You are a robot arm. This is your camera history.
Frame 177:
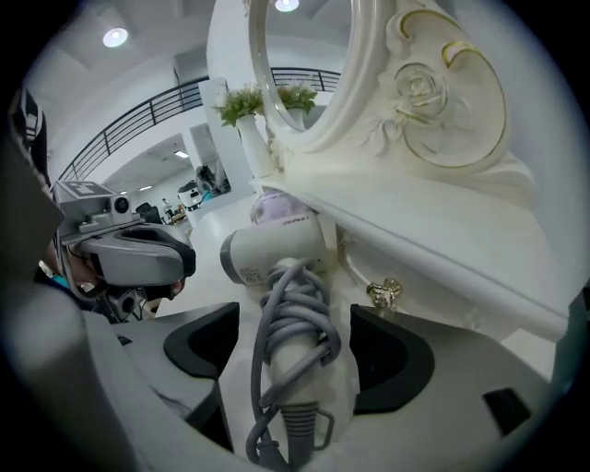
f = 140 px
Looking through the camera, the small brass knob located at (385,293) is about 7.7 cm away.
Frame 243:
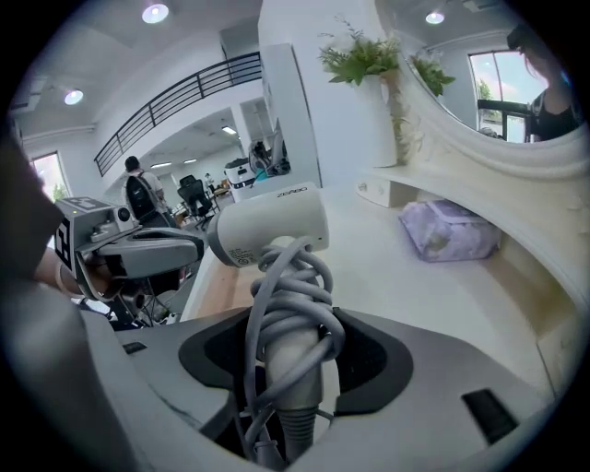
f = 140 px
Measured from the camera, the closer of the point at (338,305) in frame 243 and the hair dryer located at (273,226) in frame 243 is the hair dryer located at (273,226) in frame 243.
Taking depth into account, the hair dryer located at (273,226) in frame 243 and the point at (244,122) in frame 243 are 351.3 cm apart.
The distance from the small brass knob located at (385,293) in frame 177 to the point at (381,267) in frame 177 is 1.9 cm.
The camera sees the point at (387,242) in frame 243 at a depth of 22.3 cm.
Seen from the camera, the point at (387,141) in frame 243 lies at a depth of 26.9 cm.
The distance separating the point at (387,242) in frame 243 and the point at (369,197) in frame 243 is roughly 18.6 cm.
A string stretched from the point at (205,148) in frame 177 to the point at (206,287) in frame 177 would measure 399.3 cm.
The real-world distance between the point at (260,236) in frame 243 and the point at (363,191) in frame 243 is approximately 36.7 cm.
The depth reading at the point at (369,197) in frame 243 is 35.7 cm.
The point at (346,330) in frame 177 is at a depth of 11.4 cm.
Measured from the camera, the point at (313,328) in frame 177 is 8.1 cm away.
